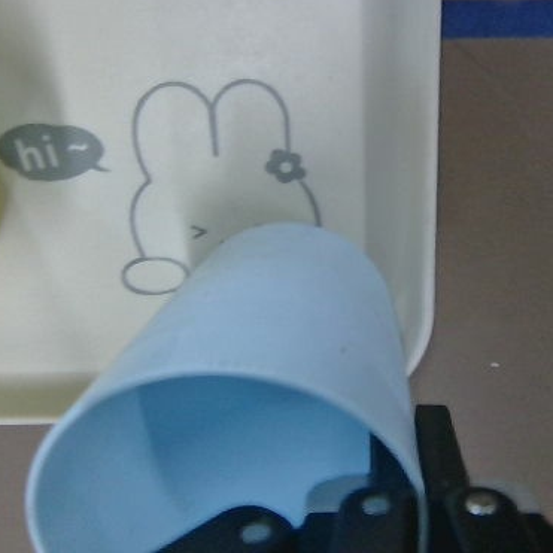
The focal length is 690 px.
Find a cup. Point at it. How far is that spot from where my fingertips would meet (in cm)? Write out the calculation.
Where the fingertips would meet: at (419, 446), depth ≈ 16.0 cm
Cup: at (251, 395), depth ≈ 18.7 cm
Ahead = object depth - fingertip depth = 18.7 - 16.0 = 2.7 cm
Right of the fingertips ≈ -4.3 cm
Down from the fingertips ≈ -0.4 cm
Straight-line distance = √(ahead² + right² + down²) = √(2.7² + (-4.3)² + (-0.4)²) = 5.1 cm
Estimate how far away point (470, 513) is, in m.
0.110
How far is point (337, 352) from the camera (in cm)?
13.7
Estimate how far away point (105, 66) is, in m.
0.180
